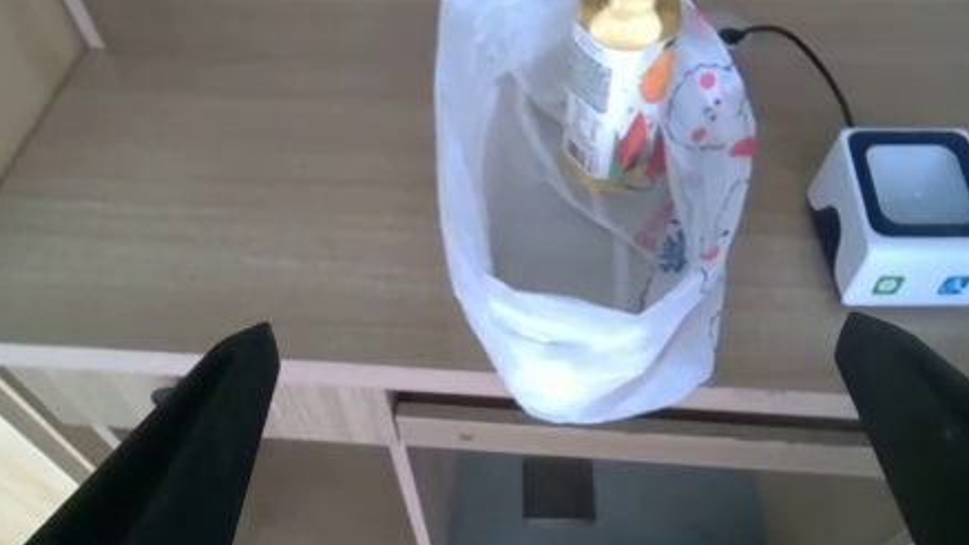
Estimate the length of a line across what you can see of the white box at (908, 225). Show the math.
Real size ≈ 12.0 cm
Endpoints: (908, 129), (908, 304)
Apparent size = 304 - 129 = 175 px
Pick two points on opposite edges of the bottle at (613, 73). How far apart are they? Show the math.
Real size ≈ 6.5 cm
Endpoints: (572, 69), (669, 79)
Apparent size = √((669 - 572)² + (79 - 69)²) = 98 px
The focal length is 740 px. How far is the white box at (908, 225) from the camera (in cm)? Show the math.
Depth = focal length · real size / apparent size = 740 · 12.0 / 175 = 50.7 cm
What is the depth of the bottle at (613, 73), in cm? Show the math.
Depth = focal length · real size / apparent size = 740 · 6.5 / 98 = 49.1 cm
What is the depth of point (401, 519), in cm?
104.9
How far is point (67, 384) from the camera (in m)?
0.555
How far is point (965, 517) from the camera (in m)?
0.093
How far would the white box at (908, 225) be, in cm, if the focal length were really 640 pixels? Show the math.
Depth = focal length · real size / apparent size = 640 · 12.0 / 175 = 43.9 cm
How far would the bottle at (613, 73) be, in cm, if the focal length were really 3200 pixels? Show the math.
Depth = focal length · real size / apparent size = 3200 · 6.5 / 98 = 212.2 cm
